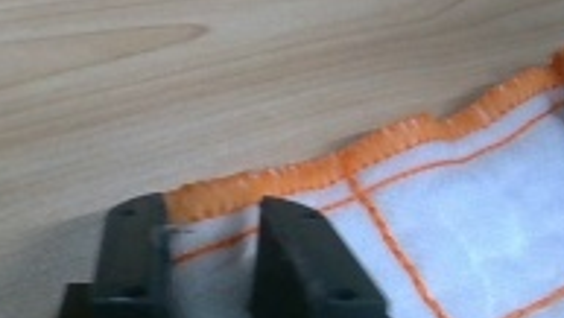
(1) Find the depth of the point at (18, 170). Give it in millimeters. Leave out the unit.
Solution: 111
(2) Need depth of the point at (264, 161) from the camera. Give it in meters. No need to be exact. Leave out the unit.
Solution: 0.14
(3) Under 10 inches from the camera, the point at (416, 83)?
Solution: yes
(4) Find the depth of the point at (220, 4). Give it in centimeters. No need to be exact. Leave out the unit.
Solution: 16
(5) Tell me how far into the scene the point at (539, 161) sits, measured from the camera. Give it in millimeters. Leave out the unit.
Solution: 157
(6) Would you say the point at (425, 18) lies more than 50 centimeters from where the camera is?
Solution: no
